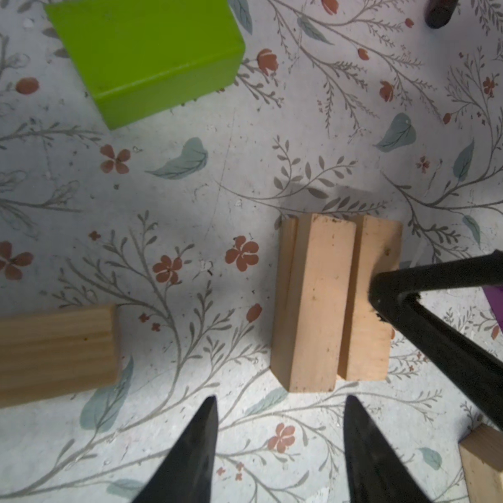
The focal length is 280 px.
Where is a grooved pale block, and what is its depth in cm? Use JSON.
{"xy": [7, 361], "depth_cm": 10.0}
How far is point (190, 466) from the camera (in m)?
0.07
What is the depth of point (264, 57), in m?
0.15
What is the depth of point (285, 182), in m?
0.15
